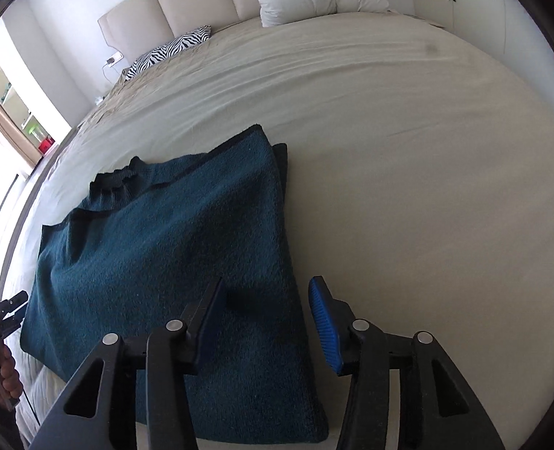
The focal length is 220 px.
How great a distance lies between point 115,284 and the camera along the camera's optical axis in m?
0.142

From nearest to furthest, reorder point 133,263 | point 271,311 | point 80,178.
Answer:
1. point 271,311
2. point 133,263
3. point 80,178

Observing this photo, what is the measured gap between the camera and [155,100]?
1.305 feet

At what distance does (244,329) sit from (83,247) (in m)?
0.229

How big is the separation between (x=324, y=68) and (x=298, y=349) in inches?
13.08

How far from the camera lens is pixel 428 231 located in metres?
0.120

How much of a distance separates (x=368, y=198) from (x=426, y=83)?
8.59 inches

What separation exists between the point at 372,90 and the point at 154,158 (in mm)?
273

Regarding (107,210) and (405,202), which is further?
(107,210)

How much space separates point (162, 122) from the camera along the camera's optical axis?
11.68 inches

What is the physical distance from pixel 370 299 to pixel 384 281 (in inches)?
0.52

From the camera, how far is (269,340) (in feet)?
0.336

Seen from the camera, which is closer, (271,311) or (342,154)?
(271,311)

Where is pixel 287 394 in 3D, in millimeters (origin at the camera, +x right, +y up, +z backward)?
(6, -80, -83)

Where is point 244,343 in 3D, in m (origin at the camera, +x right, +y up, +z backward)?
(-0.017, -0.062, -0.104)

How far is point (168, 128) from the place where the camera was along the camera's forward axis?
0.274 m

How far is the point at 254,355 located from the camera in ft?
0.325

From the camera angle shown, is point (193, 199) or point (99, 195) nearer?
point (193, 199)

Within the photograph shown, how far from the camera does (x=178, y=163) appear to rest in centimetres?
20.5

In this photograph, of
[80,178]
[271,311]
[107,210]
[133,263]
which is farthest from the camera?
[80,178]

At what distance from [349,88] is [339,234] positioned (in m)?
0.188

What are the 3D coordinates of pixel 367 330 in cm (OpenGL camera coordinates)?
(3.3, -3.8, -7.0)

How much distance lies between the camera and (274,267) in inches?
4.78
